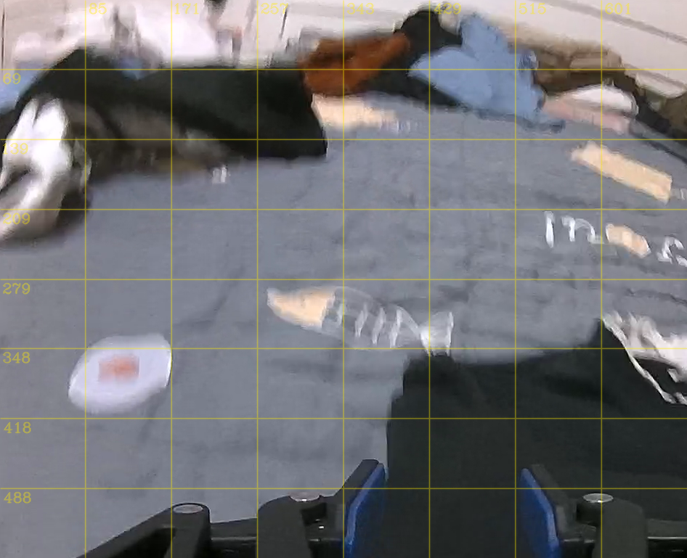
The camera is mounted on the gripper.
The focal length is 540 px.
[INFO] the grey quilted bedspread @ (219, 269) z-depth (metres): 0.44
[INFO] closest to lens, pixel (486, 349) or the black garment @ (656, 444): black garment @ (656, 444)
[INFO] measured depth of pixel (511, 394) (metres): 0.32
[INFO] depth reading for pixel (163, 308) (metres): 0.39
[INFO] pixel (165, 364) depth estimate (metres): 0.33
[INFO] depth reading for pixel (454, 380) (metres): 0.31
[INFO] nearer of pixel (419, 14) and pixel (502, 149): pixel (502, 149)
